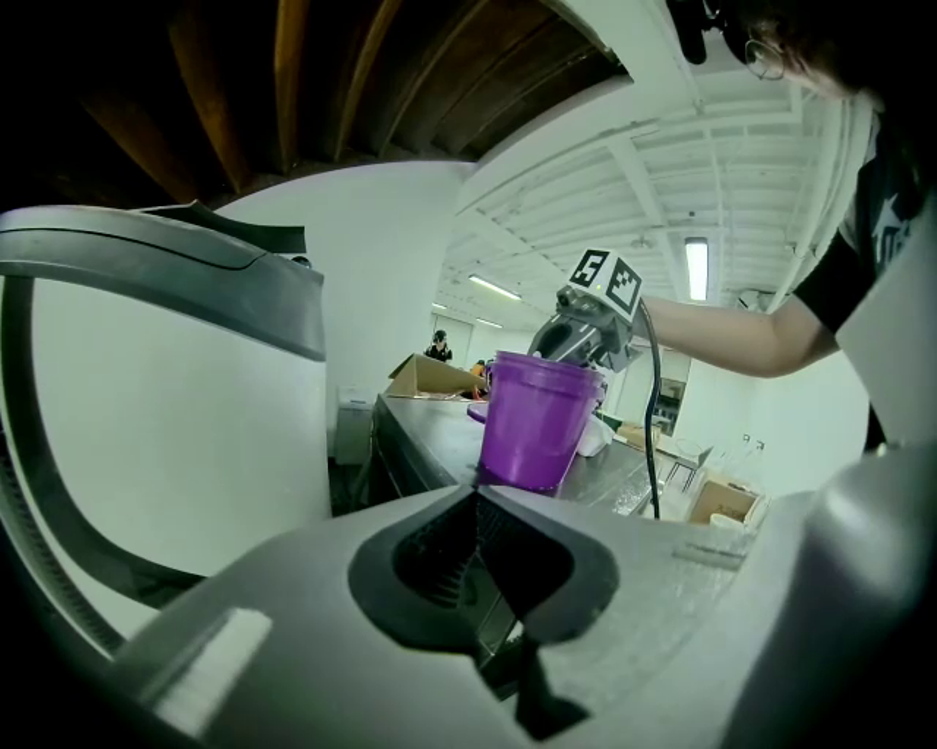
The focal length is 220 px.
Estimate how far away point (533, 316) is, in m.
4.711
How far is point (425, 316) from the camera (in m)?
1.547
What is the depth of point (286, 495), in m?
0.166
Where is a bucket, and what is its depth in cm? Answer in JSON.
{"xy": [542, 404], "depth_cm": 24.6}
